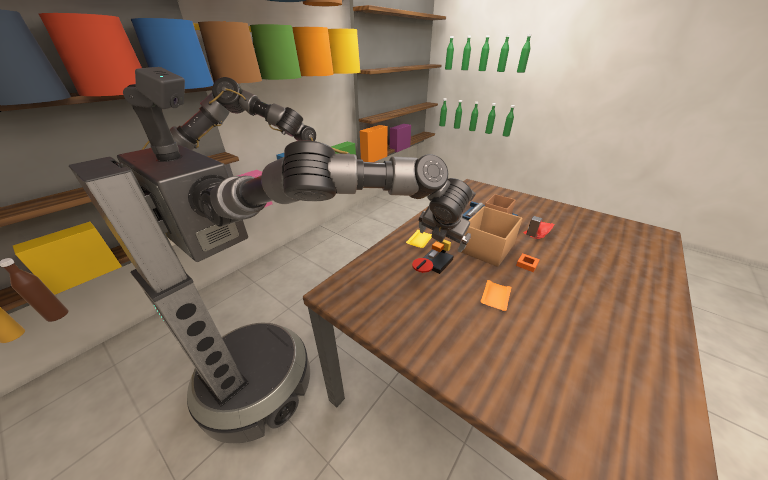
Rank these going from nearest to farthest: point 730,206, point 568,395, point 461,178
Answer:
point 568,395 → point 730,206 → point 461,178

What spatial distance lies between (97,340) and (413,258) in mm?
2072

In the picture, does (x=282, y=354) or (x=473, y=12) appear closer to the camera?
(x=282, y=354)

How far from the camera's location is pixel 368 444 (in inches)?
52.10

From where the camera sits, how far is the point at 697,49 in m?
2.086

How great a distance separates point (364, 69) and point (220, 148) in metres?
1.467

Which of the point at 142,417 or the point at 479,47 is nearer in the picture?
the point at 142,417

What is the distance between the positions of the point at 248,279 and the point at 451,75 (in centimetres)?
304.8

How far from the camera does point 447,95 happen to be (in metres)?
3.360

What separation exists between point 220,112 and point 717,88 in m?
3.350

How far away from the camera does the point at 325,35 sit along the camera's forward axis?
6.061 feet

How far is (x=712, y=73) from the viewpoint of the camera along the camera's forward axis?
2.092 meters

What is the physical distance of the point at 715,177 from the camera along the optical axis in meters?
2.317

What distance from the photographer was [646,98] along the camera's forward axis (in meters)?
2.358

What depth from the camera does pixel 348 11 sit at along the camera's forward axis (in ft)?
7.712

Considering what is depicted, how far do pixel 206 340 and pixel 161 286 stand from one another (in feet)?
0.965

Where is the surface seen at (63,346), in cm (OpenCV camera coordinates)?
(-187.1, 62.2, 164.2)

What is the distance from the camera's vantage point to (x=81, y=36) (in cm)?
106.7

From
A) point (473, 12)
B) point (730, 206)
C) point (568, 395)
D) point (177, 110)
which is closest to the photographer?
point (568, 395)

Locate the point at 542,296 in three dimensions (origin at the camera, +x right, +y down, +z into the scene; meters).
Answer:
(0.585, 0.209, 1.039)

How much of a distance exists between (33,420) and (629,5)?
4.644 m

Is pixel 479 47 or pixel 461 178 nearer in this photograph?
pixel 479 47

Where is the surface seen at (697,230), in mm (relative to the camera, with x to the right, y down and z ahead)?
(2817, -85, 2529)
